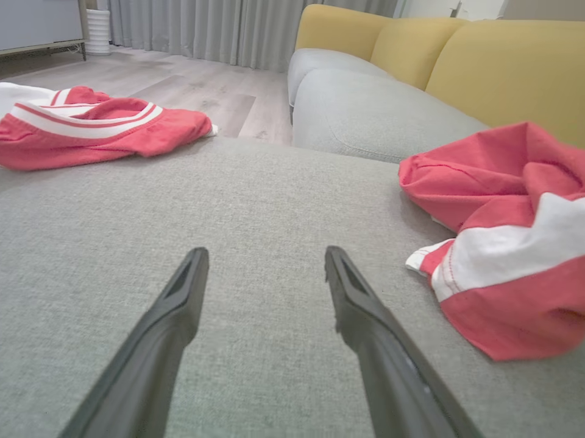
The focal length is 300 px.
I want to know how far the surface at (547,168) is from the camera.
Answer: Approx. 0.203 meters.
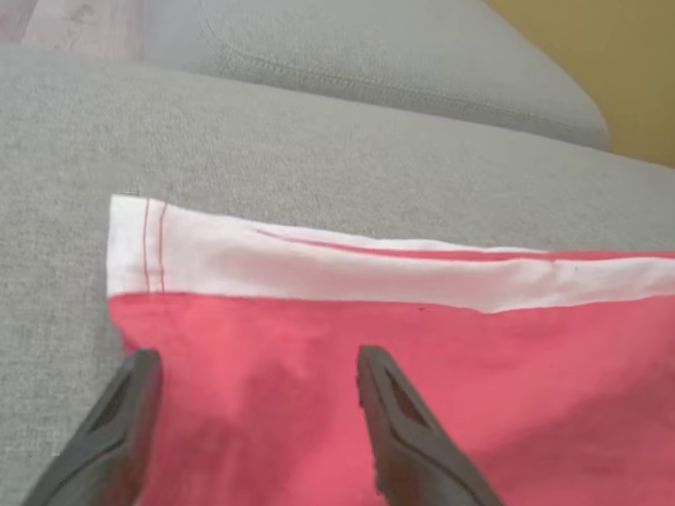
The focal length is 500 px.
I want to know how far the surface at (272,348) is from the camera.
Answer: Approx. 0.151 meters.
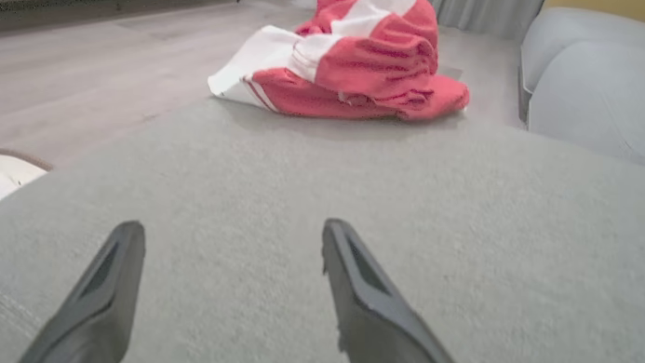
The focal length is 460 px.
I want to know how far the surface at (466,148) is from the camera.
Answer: Approx. 0.418 meters.
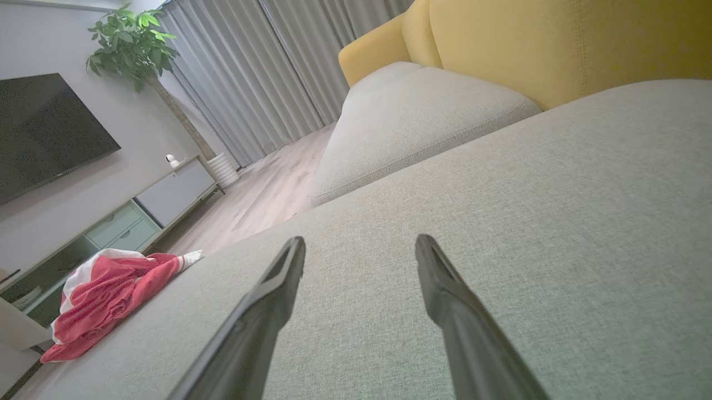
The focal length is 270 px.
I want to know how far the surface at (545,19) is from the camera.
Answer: Approx. 0.458 meters.
